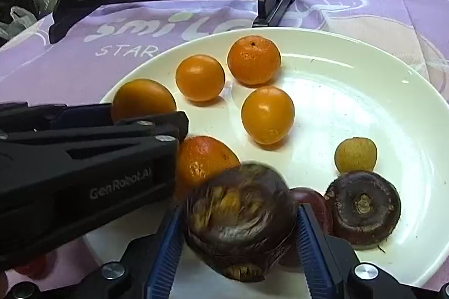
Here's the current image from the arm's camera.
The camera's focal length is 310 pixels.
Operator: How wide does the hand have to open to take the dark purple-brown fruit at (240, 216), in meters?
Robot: 0.039 m
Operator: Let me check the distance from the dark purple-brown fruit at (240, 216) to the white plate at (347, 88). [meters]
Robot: 0.179 m
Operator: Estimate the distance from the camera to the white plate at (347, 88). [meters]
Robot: 0.245 m
